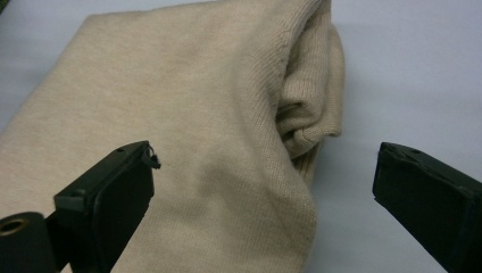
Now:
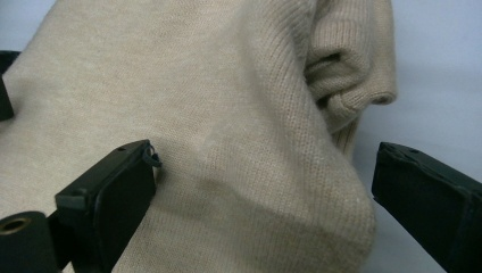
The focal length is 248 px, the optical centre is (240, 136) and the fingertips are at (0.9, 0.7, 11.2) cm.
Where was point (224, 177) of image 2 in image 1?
[216, 187]
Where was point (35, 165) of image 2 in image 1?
[62, 174]
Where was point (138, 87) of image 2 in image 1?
[148, 113]
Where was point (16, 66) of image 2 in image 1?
[42, 89]
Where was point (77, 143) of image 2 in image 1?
[97, 157]
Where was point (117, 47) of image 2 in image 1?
[131, 78]
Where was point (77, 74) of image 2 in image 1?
[97, 99]
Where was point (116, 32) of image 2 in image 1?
[130, 66]
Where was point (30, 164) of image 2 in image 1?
[57, 173]
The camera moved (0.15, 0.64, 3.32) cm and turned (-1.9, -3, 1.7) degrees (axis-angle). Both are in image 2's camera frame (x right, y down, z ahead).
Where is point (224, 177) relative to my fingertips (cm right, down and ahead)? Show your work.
Match in image 1: (216, 187)
Lens distortion: small
Corrected for the turn = (216, 187) rotated by (1.9, 3, -1.7) degrees = (231, 179)
Parallax in x = 231 - 224 = 7 px, too small to triangulate
Depth ~ 8.6 cm
Right of the camera = (x - centre x) * depth / focal length = (224 - 240) * 8.6 / 248 = -0.6 cm
Down from the camera = (y - centre y) * depth / focal length = (177 - 136) * 8.6 / 248 = 1.4 cm
From the fingertips = (right, down, depth) - fingertips = (-0.6, 1.4, 8.6) - (0.9, 0.7, 11.2) = (-1.5, 0.7, -2.6) cm
If I closed now, would that point be between the fingertips? maybe
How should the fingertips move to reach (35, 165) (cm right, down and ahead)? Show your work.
Match in image 1: (62, 174)
Lens distortion: small
Corrected for the turn = (62, 174) rotated by (1.9, 3, -1.7) degrees = (83, 169)
Parallax in x = 83 - 35 = 48 px
Pixels from centre = 83 - 240 = -157 px
Depth = (focal length * move right - pixels from centre * move ahead) / parallax = (248 * 0.15 - (-157) * 3.32) / 48 = (37.2 - (-521.24)) / 48 = 558.44 / 48 = 11.6 cm
Right of the camera = (x - centre x) * depth / focal length = (35 - 240) * 11.6 / 248 = -9.6 cm
Down from the camera = (y - centre y) * depth / focal length = (165 - 136) * 11.6 / 248 = 1.4 cm
From the fingertips = (right, down, depth) - fingertips = (-9.6, 1.4, 11.6) - (0.9, 0.7, 11.2) = (-10.5, 0.7, 0.4) cm
If I closed now, would that point be between the fingertips? no
